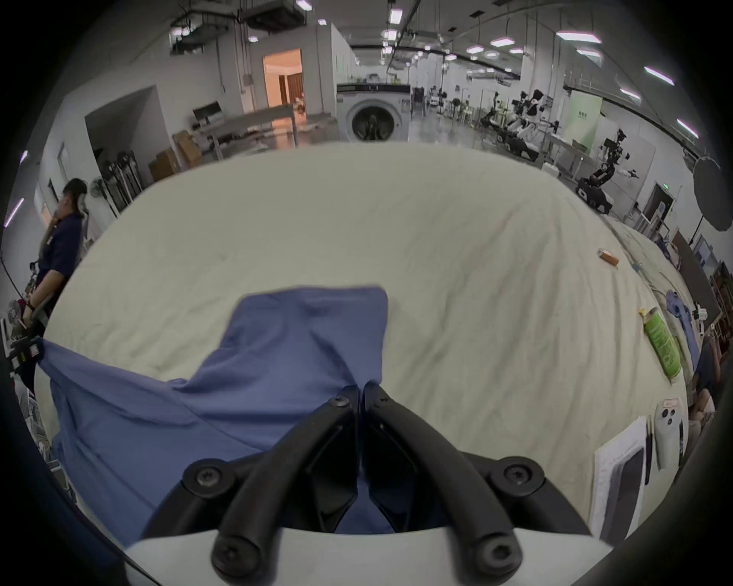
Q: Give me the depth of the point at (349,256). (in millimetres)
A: 258 mm
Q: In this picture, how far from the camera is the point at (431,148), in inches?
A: 22.4 in
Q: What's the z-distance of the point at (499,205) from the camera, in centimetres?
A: 34.7 cm
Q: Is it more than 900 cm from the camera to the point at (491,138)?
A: no
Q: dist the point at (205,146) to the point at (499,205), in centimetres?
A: 638.6 cm
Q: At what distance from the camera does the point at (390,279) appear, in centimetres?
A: 23.5 cm
